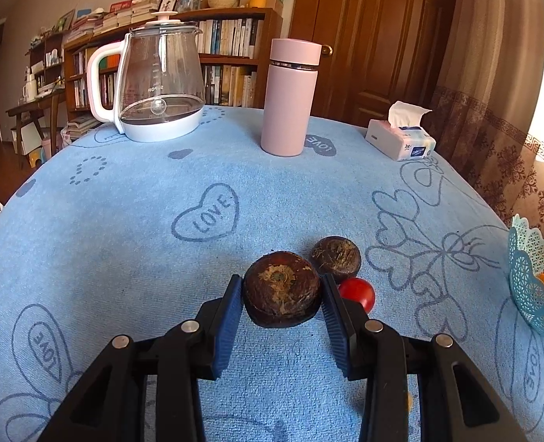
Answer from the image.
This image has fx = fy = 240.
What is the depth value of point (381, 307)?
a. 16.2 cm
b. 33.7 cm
a
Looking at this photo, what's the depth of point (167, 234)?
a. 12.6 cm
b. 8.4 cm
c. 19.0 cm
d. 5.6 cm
c
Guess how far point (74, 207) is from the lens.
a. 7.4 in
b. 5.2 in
a
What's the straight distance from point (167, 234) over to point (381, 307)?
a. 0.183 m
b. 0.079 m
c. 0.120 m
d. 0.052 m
a
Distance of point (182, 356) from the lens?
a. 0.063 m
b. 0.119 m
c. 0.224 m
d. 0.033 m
a
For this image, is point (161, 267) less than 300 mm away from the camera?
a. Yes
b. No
a
